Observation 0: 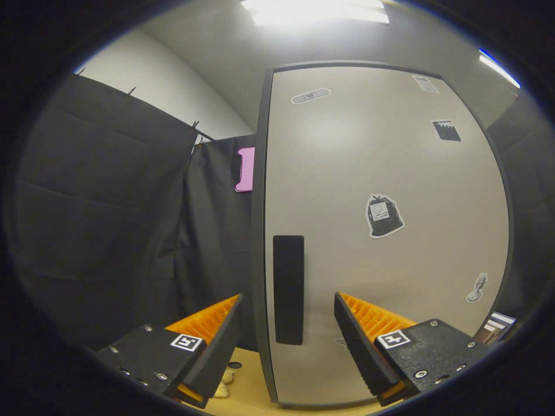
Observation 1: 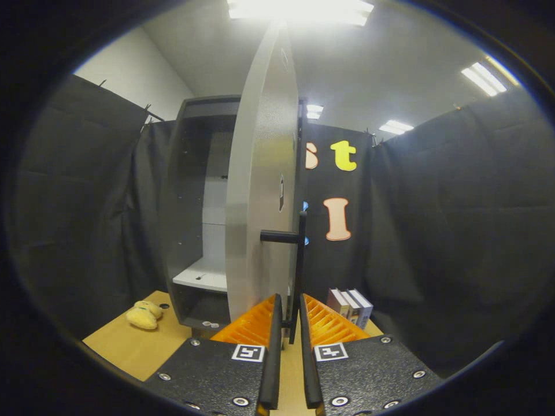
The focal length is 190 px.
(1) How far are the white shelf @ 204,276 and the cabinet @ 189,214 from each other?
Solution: Approximately 249 millimeters
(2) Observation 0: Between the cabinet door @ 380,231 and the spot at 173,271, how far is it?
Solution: Approximately 1017 millimeters
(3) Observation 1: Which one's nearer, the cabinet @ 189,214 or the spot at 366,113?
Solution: The cabinet @ 189,214
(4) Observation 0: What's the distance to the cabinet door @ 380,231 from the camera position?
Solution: Approximately 165 millimeters
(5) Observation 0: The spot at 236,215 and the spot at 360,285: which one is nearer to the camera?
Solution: The spot at 360,285
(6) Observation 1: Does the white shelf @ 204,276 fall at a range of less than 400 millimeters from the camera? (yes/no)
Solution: No
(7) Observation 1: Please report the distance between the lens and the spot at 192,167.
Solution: Approximately 610 millimeters
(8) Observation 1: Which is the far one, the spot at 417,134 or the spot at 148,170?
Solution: The spot at 148,170
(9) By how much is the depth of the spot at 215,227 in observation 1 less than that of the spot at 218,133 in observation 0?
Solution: 1309 millimeters
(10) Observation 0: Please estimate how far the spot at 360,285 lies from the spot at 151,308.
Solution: Approximately 993 millimeters
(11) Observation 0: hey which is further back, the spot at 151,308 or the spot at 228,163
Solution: The spot at 228,163
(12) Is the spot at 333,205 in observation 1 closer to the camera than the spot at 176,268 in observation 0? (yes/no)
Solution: No
